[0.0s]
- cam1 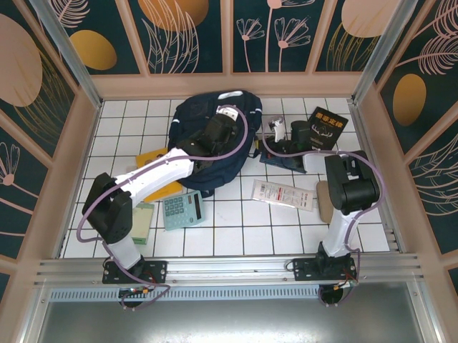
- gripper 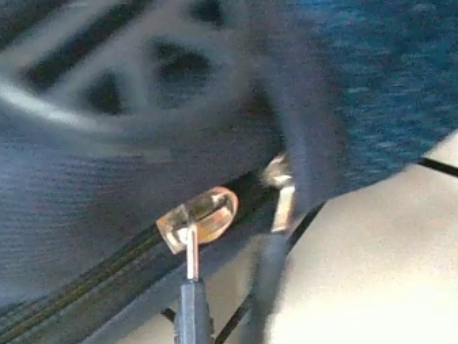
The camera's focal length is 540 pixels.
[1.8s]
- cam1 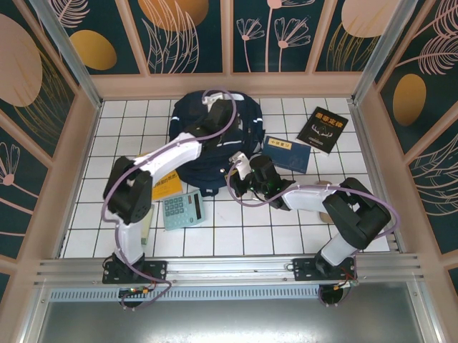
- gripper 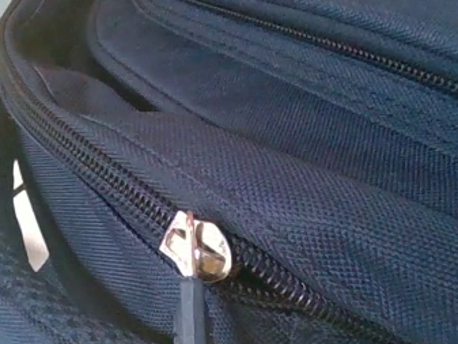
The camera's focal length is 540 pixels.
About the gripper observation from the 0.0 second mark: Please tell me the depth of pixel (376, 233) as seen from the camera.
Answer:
Roughly 19.4 cm
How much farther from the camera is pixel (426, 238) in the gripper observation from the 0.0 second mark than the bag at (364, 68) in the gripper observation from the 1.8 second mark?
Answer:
4.8 cm
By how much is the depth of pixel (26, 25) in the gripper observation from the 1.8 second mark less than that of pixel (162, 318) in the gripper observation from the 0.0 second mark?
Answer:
3.2 cm
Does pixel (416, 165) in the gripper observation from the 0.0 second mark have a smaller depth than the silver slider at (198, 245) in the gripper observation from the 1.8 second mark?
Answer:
No
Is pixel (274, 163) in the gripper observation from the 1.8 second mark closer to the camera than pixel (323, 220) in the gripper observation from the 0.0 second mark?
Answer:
Yes
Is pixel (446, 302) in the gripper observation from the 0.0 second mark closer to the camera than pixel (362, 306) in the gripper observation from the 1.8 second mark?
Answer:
No
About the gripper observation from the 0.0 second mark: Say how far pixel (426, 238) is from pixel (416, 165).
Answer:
Roughly 3.1 cm
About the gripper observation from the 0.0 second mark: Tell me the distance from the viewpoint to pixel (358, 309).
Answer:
Roughly 18.0 cm
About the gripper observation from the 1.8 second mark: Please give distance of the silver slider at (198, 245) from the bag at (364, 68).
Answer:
Roughly 7.0 cm
